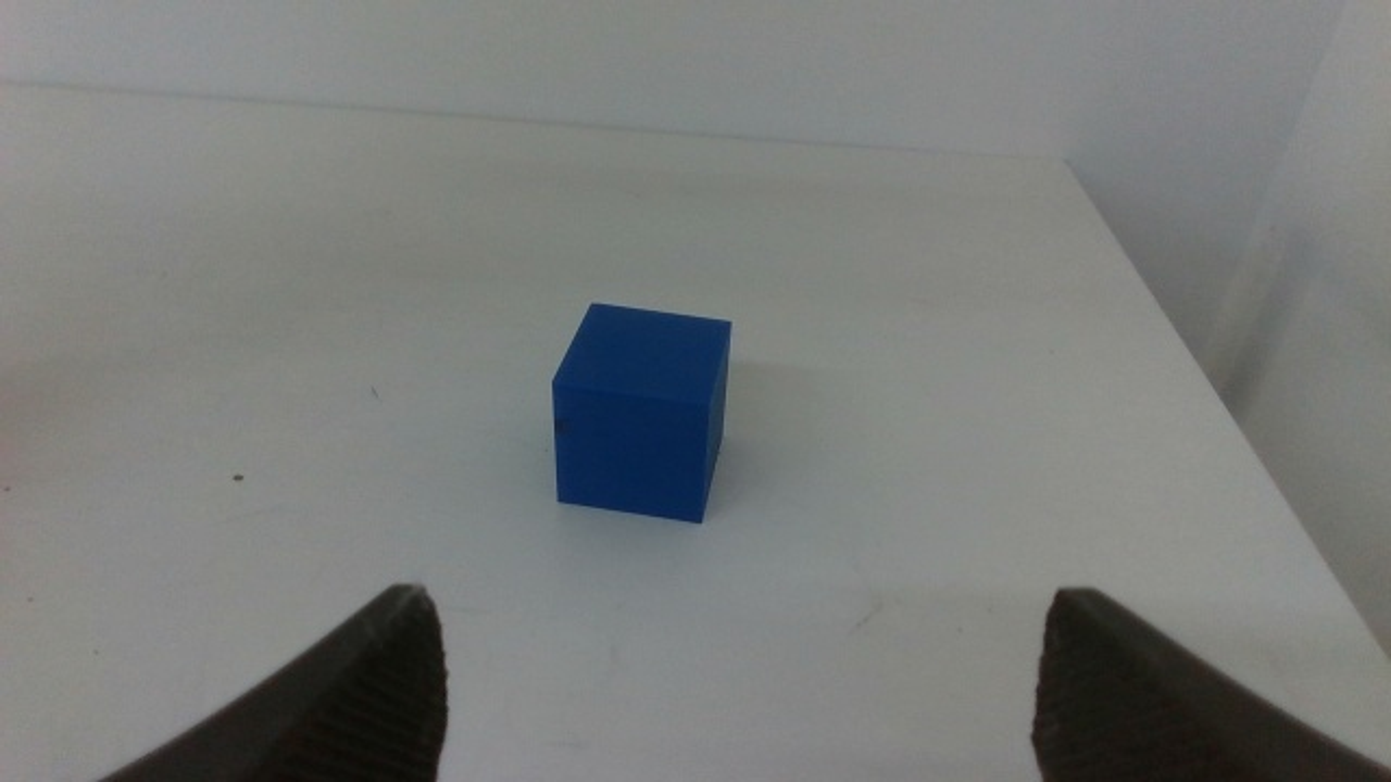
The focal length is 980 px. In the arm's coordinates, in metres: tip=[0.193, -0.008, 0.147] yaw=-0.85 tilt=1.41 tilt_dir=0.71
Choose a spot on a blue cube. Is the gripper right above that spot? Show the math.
Blue cube: at (635, 409)
Where the gripper would land: below the image
Error right in the image ≈ -0.022 m
Error up in the image ≈ 0.172 m
Image right, in the arm's axes = (cos(yaw), sin(yaw)) = (cos(-0.85), sin(-0.85)) = (0.660, -0.751)
Image up, in the arm's axes = (-sin(yaw), cos(yaw)) = (0.751, 0.660)
Move = error right × image right + error up × image up = -0.022 × (0.660, -0.751) + 0.172 × (0.751, 0.660) = (0.115, 0.130) m
Goal = tip + move = (0.193, -0.008) + (0.115, 0.130) = (0.308, 0.122) m
Distance to move = √(0.115² + 0.130²) = 0.174 m
Lined up (within 0.02 m)? 0.174 ≥ 0.02, so no
